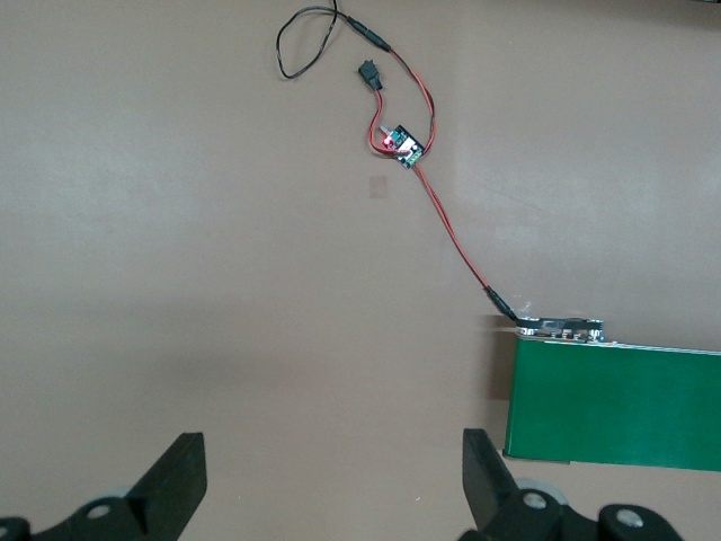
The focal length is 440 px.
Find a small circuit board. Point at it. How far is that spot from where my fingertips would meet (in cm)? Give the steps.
Where the fingertips would meet: at (336, 440), depth ≈ 16.4 cm
Small circuit board: at (399, 140), depth ≈ 57.4 cm
Ahead = object depth - fingertip depth = 57.4 - 16.4 = 41.0 cm
Right of the fingertips ≈ 5.7 cm
Down from the fingertips ≈ -24.0 cm
Total distance = √(ahead² + right² + down²) = √(41.0² + 5.7² + (-24.0)²) = 47.8 cm
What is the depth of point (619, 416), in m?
0.536
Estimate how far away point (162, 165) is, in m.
0.578
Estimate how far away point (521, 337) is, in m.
0.536
